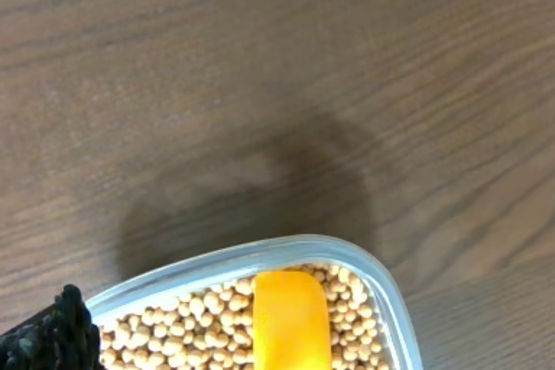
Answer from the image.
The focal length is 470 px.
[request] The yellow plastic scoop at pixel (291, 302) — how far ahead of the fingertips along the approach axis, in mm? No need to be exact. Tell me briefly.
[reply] I'd say 80 mm.
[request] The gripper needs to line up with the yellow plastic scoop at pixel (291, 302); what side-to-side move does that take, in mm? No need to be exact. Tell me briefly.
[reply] Close to 9 mm to the left.
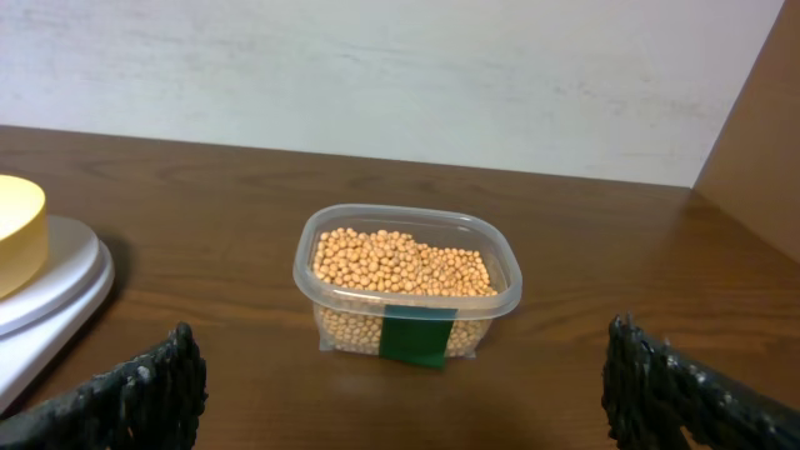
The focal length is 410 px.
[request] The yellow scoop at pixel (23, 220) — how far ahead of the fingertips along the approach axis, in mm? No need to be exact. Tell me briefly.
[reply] I'd say 162 mm.
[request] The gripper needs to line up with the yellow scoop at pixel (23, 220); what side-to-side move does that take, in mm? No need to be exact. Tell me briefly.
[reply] Close to 242 mm to the left.
